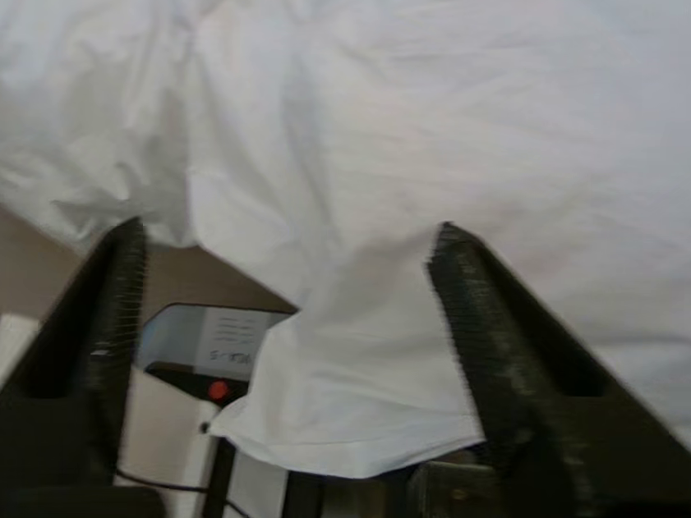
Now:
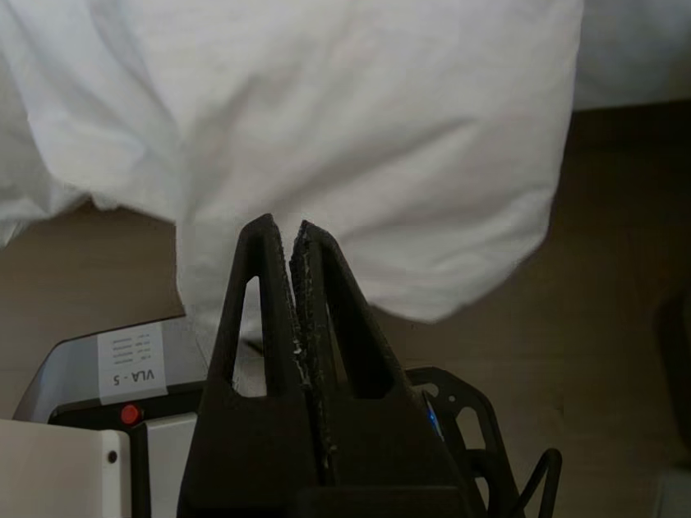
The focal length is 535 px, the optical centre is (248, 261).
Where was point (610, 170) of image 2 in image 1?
out of view
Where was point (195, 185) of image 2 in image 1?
[336, 295]
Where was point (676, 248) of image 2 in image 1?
out of view
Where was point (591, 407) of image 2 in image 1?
out of view
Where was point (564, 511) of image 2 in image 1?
out of view
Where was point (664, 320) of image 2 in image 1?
out of view
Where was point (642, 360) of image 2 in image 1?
out of view
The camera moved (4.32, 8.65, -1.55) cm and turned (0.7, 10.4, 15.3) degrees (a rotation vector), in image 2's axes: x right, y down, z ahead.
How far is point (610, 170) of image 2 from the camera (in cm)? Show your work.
Same point in image 1: out of view, so can't triangulate
Estimated depth ≈ 84.1 cm
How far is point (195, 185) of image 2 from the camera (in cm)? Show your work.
Same point in image 1: (336, 295)
Lens distortion: small
Corrected for the turn = (336, 295) rotated by (-0.7, -10.4, -15.3) degrees = (246, 290)
Parallax in y = 290 − 185 = 105 px
Pixels from centre = 290 − 261 = 29 px
Depth = (focal length × move down − pixels from centre × move ahead) ÷ parallax = (535 × 8.65 − 29 × (-1.55)) ÷ 105 = (4627.75 − (-44.95)) ÷ 105 = 4672.7 ÷ 105 = 44.5 cm
